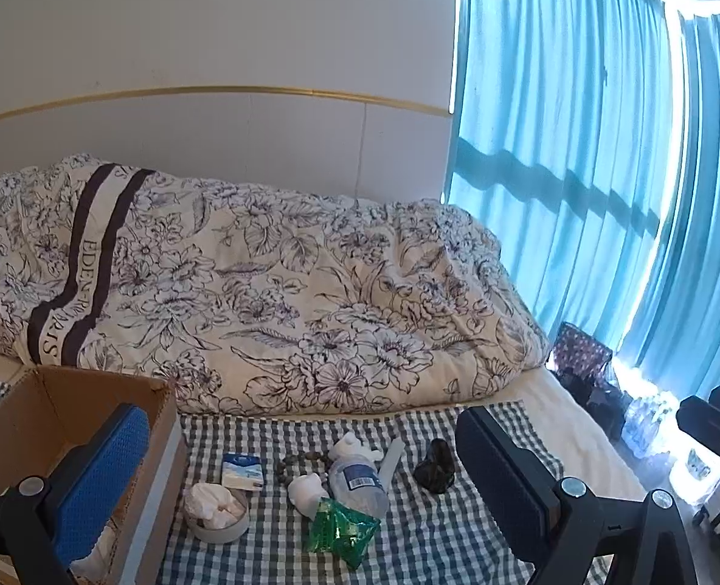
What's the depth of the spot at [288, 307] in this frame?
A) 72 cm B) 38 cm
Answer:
A
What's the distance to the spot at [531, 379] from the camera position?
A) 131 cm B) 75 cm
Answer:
B
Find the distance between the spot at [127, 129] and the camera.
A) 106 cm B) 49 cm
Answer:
A
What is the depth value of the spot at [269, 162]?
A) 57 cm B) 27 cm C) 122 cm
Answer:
C
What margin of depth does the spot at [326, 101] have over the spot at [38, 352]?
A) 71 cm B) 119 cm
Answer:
A
